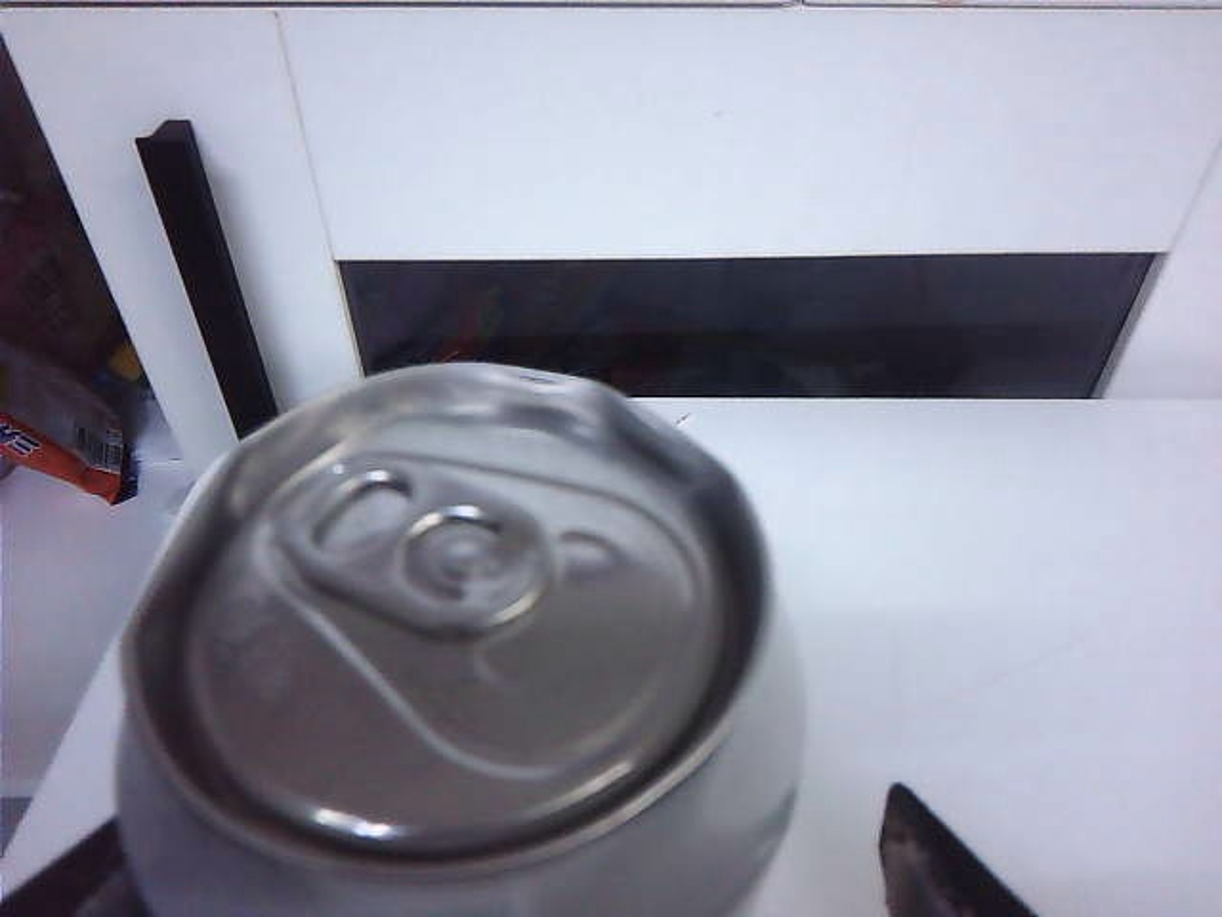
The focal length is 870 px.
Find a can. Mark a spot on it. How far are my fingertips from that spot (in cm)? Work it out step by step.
Where the fingertips would meet: pixel (540, 794), depth ≈ 9.6 cm
Can: pixel (461, 633), depth ≈ 20.9 cm
Ahead = object depth − fingertip depth = 20.9 − 9.6 = 11.3 cm
Right of the fingertips ≈ -3.0 cm
Down from the fingertips ≈ 0.5 cm
Total distance = √(ahead² + right² + down²) = √(11.3² + (-3.0)² + 0.5²) = 11.7 cm
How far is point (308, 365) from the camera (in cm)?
28.8
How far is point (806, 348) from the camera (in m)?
0.293
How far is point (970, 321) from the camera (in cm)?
28.9
